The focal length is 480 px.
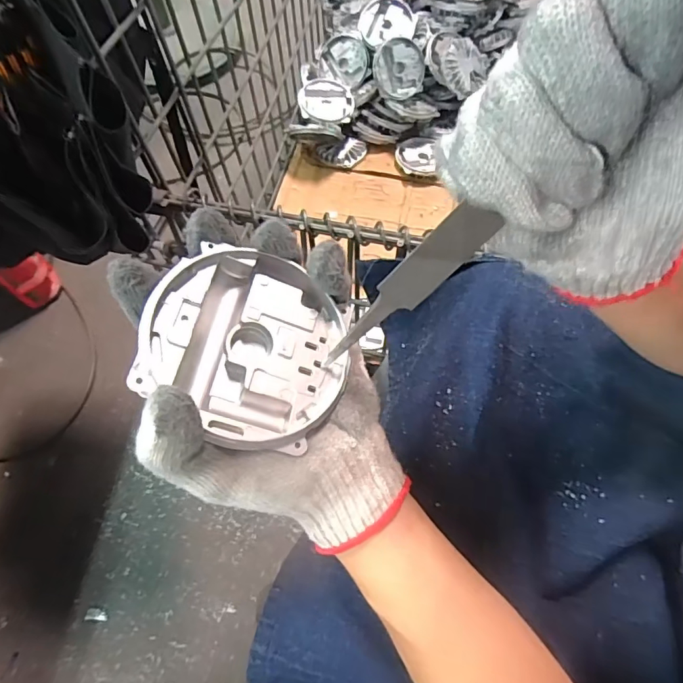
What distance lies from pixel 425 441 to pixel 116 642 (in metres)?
0.673

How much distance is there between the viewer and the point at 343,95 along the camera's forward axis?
98.7cm

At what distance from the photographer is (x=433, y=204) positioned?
0.930 m

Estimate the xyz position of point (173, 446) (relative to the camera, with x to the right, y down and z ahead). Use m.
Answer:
(-0.074, 0.047, 0.211)

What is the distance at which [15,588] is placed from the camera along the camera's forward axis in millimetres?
773

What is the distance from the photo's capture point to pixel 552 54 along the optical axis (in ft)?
0.505

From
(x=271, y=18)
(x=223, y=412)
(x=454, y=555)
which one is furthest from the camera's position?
(x=271, y=18)

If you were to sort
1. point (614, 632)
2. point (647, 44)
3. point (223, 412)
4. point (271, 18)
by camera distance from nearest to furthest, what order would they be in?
1. point (647, 44)
2. point (223, 412)
3. point (614, 632)
4. point (271, 18)

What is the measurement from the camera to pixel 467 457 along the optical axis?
1.158 ft

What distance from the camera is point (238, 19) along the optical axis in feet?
2.332

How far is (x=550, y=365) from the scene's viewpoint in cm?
38.9

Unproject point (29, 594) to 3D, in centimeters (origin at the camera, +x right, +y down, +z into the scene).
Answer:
(-50.2, 40.7, 76.7)

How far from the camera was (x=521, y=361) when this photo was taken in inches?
15.23

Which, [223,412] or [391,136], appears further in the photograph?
[391,136]

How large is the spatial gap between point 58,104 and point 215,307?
27.9 cm

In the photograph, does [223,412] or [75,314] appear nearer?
[223,412]

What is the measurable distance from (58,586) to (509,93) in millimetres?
930

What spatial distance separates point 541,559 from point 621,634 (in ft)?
0.252

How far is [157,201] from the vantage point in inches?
19.62

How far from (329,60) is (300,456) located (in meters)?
1.019

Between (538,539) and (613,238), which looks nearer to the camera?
(613,238)

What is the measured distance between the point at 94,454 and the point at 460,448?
0.745m

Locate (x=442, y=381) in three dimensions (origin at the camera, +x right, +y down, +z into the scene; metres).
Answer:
(0.078, 0.031, 0.368)
